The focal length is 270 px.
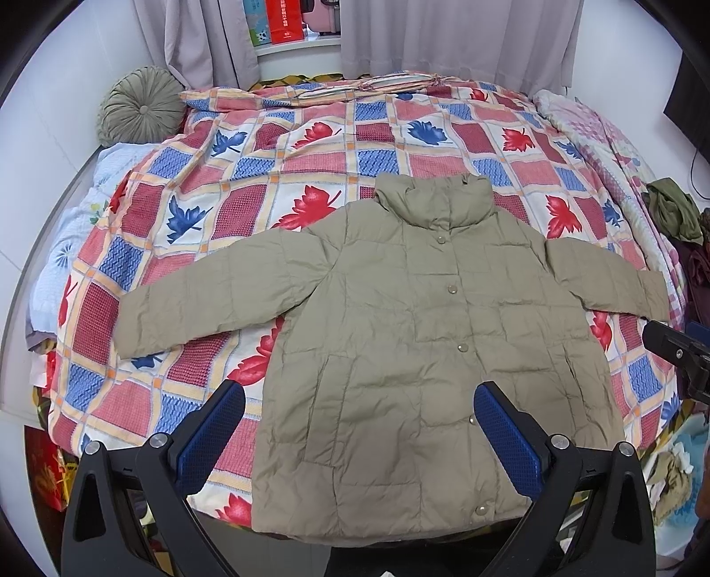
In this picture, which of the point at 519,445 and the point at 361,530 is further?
the point at 361,530

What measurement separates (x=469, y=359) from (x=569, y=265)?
0.30 meters

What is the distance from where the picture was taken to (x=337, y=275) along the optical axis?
0.43 meters

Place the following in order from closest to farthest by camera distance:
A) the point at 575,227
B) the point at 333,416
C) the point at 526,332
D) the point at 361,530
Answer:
1. the point at 361,530
2. the point at 333,416
3. the point at 526,332
4. the point at 575,227

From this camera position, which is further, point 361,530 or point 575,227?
point 575,227

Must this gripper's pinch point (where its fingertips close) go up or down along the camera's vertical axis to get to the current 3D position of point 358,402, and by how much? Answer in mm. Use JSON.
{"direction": "down", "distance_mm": 91}

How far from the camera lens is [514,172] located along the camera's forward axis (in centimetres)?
57.1

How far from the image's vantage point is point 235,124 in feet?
2.08

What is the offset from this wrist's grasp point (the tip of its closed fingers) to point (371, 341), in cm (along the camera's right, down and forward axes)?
(2.0, 1.7, 24.4)

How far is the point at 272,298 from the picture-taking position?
15.82 inches

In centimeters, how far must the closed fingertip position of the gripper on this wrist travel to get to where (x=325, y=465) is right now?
24.1

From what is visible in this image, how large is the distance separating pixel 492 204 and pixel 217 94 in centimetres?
89.3

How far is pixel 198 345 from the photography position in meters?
0.41

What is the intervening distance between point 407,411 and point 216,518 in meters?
0.33

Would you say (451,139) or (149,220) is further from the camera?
(451,139)

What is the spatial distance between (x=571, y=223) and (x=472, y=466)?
22.34 inches

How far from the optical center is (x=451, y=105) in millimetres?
671

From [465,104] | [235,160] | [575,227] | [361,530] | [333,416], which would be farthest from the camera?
[465,104]

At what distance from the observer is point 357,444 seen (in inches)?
12.20

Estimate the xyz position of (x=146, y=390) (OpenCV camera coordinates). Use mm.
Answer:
(-375, 155, 363)

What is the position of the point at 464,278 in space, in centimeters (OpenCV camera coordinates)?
(17.9, -4.2, 43.3)

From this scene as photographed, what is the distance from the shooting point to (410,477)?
10.80 inches

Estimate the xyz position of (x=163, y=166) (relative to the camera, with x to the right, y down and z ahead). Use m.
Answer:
(-0.482, -0.340, 0.492)

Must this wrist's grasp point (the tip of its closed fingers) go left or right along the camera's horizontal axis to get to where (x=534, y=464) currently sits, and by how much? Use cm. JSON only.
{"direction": "right", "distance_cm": 5.1}

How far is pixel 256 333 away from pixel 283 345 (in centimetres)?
6.1

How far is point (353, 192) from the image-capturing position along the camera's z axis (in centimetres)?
55.3

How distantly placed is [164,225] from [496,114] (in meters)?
1.02
